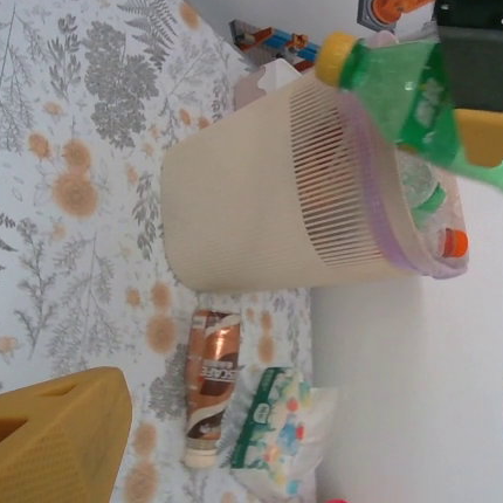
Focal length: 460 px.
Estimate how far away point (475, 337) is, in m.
0.695
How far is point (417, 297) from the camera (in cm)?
76.2
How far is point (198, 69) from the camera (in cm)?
67.6
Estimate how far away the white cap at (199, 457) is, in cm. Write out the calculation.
Actual size ≈ 3.2 cm
Endpoints: (185, 457), (215, 457)
Size in the image = 215 - 185 = 30 px
Depth = focal length · actual size / size in the image = 460 · 3.2 / 30 = 49.1 cm
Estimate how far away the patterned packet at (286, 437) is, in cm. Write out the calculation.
Actual size ≈ 10.5 cm
Endpoints: (245, 422), (324, 451)
Size in the image = √((324 - 245)² + (451 - 422)²) = 84 px
Depth = focal length · actual size / size in the image = 460 · 10.5 / 84 = 57.5 cm
